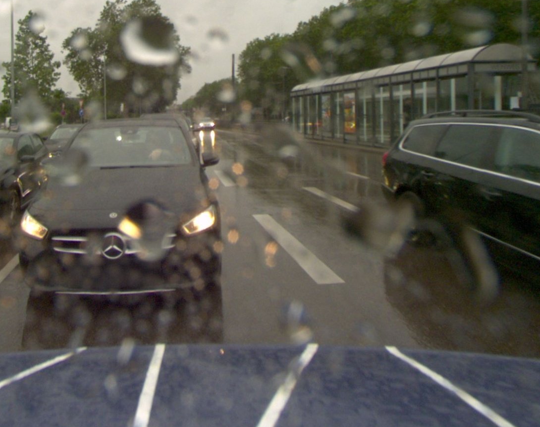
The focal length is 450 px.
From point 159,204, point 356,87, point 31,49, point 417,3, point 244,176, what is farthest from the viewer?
point 417,3

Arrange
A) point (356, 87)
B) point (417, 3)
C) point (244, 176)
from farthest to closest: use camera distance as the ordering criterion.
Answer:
point (417, 3)
point (356, 87)
point (244, 176)

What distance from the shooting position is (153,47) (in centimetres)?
5703

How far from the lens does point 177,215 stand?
3678 mm

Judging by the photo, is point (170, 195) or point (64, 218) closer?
point (64, 218)

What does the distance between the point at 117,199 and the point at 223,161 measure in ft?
41.5

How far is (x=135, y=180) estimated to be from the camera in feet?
14.9

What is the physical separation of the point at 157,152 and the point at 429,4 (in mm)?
37059

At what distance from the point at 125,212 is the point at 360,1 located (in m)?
63.2

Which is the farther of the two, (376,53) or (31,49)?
(376,53)

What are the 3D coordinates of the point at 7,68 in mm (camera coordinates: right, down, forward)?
(-17399, -9291, 25966)

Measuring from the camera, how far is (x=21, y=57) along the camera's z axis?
26.1 m

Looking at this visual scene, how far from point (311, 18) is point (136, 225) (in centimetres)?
7474

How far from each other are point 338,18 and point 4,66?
146ft

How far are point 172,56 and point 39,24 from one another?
34490 millimetres

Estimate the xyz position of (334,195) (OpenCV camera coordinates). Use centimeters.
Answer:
(116, -40, 966)

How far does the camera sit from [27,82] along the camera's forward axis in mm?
26263

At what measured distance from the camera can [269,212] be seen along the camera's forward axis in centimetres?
814

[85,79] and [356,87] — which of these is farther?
[85,79]

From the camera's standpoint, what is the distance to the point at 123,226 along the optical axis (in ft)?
11.2

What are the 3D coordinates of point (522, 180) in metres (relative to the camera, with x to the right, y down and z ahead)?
(2.77, -0.45, 6.03)

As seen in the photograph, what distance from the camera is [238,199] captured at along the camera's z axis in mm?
9045

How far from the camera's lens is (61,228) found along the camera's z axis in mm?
3325
